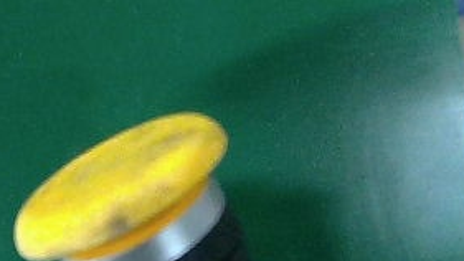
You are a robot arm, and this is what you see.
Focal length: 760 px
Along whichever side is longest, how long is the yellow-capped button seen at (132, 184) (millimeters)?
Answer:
43 mm
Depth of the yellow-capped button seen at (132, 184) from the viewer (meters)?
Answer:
0.13 m
